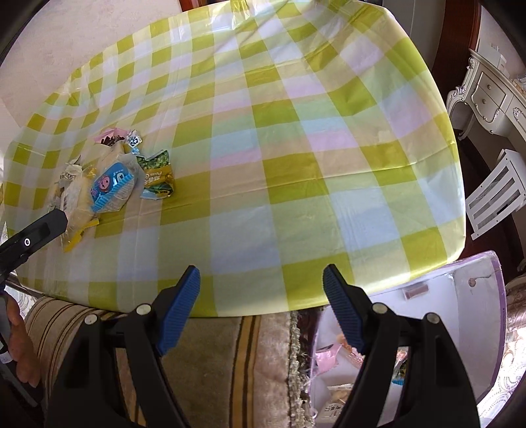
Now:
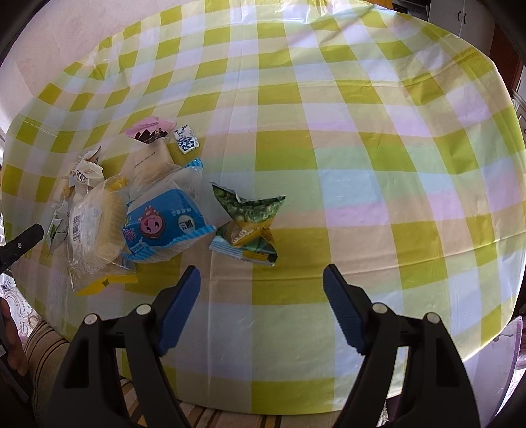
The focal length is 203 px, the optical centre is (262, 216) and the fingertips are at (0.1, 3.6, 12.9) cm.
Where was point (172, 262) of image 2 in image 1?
[121, 211]
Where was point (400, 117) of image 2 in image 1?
[296, 85]
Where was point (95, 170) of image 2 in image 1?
[77, 170]
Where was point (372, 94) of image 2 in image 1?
[274, 74]
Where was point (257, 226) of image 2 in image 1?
[155, 171]
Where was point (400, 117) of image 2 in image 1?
[295, 85]
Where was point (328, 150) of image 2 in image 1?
[222, 124]
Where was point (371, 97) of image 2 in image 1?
[272, 76]
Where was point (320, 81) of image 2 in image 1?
[232, 76]
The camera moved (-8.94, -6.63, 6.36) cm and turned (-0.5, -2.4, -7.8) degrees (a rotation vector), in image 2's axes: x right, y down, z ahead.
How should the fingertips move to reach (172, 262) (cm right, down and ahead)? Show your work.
In image 1: (121, 211)
Lens distortion: too large to triangulate
Estimated depth: about 14.6 cm
Right of the camera: about -7.1 cm
Down from the camera: about 3.6 cm
Offset = (right, down, depth) - fingertips = (-7.1, 3.6, 14.6) - (0.1, 3.6, 12.9) = (-7.2, 0.0, 1.7) cm
If I closed now, would that point be between the fingertips? no
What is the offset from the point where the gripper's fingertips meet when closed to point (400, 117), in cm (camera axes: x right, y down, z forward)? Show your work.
In image 1: (296, 85)
Lens distortion: too large to triangulate
Estimated depth: about 19.3 cm
Right of the camera: about 17.9 cm
Down from the camera: about -12.8 cm
Offset = (right, down, depth) - fingertips = (17.9, -12.8, 19.3) - (0.1, 3.6, 12.9) = (17.8, -16.4, 6.4) cm
If I closed now, would that point be between the fingertips? no
